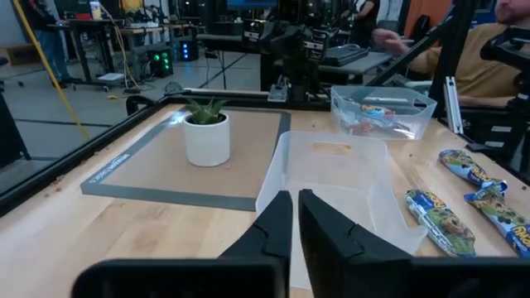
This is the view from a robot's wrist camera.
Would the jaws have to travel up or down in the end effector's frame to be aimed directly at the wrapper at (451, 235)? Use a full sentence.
In the end effector's frame, pointing straight at the wrapper at (451, 235) requires the gripper to move down.
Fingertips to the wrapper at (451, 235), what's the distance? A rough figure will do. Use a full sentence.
Measured from the fingertips, the wrapper at (451, 235) is 27 cm away.
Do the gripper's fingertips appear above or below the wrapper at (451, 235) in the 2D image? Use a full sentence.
In the 2D image, the gripper's fingertips are above the wrapper at (451, 235).
